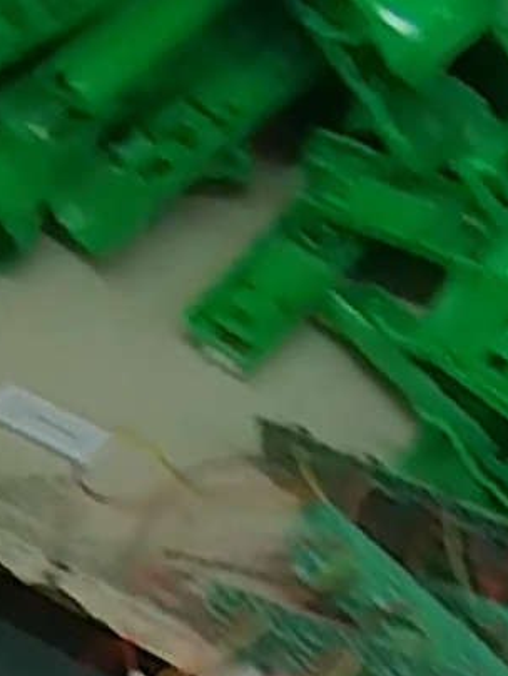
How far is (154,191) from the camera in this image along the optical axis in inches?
22.75

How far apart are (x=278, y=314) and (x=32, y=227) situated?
0.392 feet

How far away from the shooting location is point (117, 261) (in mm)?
585

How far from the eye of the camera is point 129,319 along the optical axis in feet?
1.91

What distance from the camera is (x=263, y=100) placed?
0.59 metres

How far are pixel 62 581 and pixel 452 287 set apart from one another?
21.0 cm

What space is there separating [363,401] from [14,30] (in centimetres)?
23.6

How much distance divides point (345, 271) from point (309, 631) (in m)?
0.19

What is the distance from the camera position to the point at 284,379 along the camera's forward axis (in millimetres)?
569

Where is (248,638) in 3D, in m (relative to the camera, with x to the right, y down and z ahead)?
(-0.002, 0.108, 0.429)

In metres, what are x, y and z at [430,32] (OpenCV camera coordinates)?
(0.068, -0.119, 0.478)

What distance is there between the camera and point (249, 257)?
55.2 centimetres

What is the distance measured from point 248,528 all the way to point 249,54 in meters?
0.22

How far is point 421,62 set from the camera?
48.5 cm

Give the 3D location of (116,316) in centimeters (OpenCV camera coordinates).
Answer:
(-6.7, -1.1, 58.3)

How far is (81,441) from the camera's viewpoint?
521 mm

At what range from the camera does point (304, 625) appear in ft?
1.39

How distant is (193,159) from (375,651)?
265 mm
